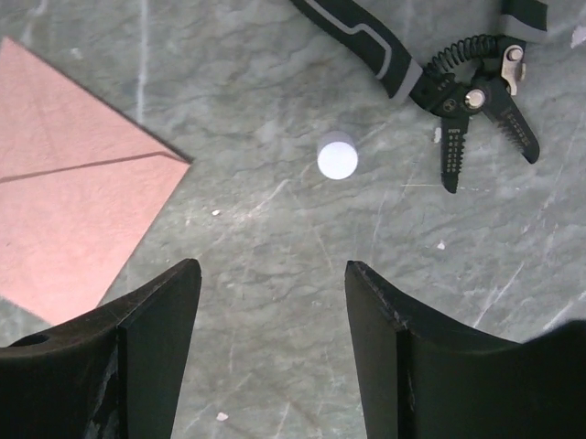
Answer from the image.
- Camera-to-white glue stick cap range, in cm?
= 19.5
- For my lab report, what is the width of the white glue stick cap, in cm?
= 1.9
